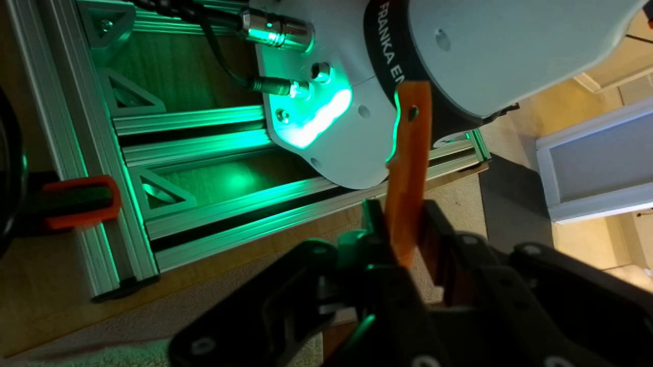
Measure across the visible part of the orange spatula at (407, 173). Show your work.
Real size ≈ 1.5 cm
Edge pixels: (389, 171), (426, 175)
Size in pixels = √((426 − 389)² + (175 − 171)²) = 37 px
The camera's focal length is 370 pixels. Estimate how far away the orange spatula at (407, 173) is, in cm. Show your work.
Depth = focal length × real size / size in pixels = 370 × 1.5 / 37 = 15.0 cm
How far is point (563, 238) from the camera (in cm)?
231.8
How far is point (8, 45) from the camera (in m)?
0.258
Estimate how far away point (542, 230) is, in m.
2.188
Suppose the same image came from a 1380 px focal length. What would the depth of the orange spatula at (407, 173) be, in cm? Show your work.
Depth = focal length × real size / size in pixels = 1380 × 1.5 / 37 = 55.9 cm
